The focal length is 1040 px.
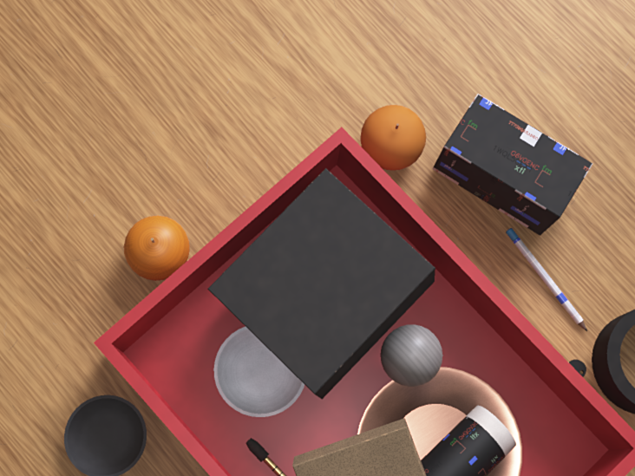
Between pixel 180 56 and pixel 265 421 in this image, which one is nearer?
pixel 265 421

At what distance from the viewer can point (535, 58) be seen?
1.073m

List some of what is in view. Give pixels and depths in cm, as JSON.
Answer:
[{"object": "pen", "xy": [546, 278], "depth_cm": 101.5}, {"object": "ball", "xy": [411, 355], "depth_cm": 92.8}, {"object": "box", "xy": [512, 166], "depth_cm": 96.6}, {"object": "bowl", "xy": [105, 436], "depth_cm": 97.0}]

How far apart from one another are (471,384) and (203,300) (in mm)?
267

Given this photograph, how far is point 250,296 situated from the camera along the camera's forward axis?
0.911 metres

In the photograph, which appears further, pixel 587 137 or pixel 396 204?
pixel 587 137

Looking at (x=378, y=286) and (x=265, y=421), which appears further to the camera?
(x=265, y=421)

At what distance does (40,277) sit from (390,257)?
0.347 m

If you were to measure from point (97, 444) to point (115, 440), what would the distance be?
0.017 m

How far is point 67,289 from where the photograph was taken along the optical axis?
1.003 meters

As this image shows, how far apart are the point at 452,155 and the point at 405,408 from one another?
9.53 inches

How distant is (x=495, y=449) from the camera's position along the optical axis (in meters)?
0.925

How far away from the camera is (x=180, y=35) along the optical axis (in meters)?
1.064

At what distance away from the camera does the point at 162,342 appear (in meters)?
0.992

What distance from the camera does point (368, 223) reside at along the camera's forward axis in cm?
91.5

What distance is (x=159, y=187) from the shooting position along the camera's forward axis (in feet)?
3.373

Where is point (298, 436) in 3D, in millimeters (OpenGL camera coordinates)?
(-18, -187, -978)

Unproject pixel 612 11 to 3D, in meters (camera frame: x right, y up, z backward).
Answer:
(0.308, 0.237, -1.088)
